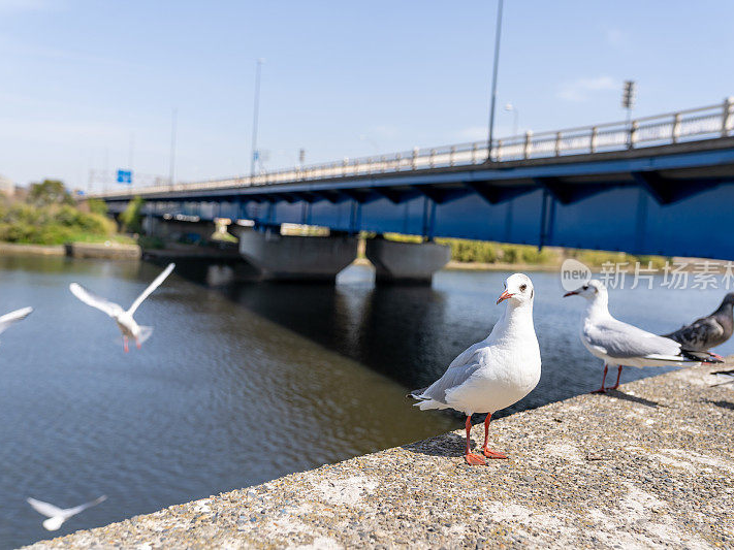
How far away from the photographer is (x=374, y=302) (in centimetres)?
3825

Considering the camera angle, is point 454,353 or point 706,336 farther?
point 454,353

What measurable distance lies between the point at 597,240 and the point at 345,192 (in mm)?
20573

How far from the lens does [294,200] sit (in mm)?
45222

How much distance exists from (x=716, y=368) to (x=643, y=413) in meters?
4.66

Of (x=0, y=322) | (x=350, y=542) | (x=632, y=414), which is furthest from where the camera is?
(x=632, y=414)

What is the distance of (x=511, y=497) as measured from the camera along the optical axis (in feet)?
18.1

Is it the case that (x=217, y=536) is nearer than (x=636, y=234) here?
Yes

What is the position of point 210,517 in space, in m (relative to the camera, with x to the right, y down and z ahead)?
(-1.32, 2.04, 5.00)

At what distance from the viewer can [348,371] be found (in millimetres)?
19763

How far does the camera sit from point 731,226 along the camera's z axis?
1445 centimetres

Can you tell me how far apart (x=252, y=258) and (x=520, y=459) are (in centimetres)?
4599

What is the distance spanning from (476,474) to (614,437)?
2.46m

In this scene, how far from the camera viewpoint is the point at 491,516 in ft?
16.9

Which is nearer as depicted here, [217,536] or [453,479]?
[217,536]

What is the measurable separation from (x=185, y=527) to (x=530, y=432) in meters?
4.32

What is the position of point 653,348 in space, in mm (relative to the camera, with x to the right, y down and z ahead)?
(4061, 1037, 8332)

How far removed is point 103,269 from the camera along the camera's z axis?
4760cm

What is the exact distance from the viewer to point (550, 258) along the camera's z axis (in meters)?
72.4

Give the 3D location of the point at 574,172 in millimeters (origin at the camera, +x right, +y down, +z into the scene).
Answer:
(6287, -3097, 17882)

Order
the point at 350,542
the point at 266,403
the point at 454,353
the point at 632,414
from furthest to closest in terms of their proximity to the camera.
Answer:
the point at 454,353, the point at 266,403, the point at 632,414, the point at 350,542

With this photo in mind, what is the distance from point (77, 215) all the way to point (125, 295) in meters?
41.7

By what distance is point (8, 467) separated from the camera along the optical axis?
1136 centimetres
